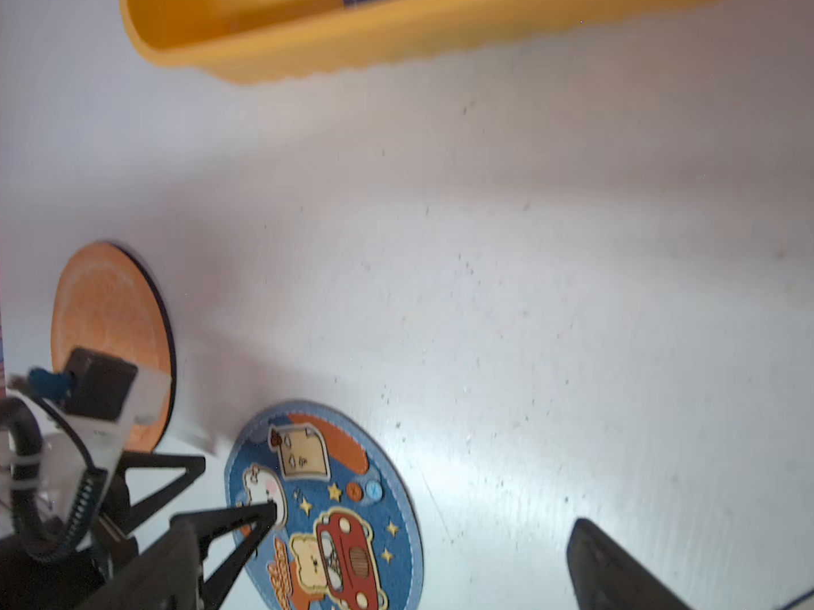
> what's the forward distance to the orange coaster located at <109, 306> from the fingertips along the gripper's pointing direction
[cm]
Something like 29.1 cm.
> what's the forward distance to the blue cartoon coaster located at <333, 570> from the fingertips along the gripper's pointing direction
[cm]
Something like 11.7 cm.
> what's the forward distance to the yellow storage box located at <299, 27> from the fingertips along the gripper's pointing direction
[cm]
Something like 15.4 cm.
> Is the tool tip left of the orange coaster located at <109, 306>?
no
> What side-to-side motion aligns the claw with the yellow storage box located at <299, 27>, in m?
Looks like 0.044 m left.
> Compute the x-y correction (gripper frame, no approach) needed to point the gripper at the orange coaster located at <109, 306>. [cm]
You'd move 28.9 cm left and 7.1 cm down.
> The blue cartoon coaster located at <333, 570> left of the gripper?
yes
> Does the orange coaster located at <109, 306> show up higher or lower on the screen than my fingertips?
The orange coaster located at <109, 306> is higher in the image.
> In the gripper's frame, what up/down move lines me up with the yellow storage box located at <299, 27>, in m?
It's 0.124 m up.
